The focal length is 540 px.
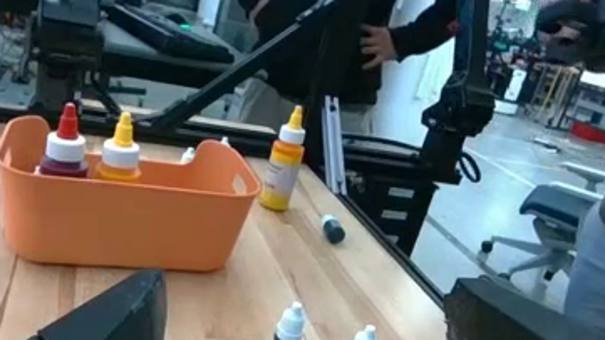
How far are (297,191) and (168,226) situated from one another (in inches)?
11.09

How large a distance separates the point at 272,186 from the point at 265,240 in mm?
110

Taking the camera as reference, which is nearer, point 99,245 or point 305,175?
point 99,245

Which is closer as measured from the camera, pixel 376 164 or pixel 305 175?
pixel 305 175

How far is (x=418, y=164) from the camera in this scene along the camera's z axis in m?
1.063

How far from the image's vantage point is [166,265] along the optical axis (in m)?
0.449

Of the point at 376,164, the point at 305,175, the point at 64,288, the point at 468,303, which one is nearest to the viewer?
the point at 468,303

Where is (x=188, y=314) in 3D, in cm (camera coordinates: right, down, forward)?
(-9.0, 11.3, 41.5)

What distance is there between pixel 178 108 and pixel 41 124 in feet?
0.992

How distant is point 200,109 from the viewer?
772mm

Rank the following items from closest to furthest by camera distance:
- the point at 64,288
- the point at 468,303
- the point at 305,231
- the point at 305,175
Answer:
the point at 468,303 → the point at 64,288 → the point at 305,231 → the point at 305,175

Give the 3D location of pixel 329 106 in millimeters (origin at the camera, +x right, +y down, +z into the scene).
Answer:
(37, -92, 802)

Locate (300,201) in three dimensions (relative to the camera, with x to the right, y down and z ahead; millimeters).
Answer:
(-3, 39, 656)

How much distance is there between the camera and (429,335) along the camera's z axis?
47.8 cm

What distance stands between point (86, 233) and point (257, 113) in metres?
0.586

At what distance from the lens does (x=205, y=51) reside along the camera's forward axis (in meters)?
0.919

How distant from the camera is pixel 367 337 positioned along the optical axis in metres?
0.370

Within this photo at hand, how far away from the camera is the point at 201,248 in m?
0.451

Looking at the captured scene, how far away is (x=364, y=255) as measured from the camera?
0.575 m

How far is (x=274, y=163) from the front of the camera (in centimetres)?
64.0

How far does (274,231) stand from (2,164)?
0.279 meters

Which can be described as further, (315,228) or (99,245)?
(315,228)
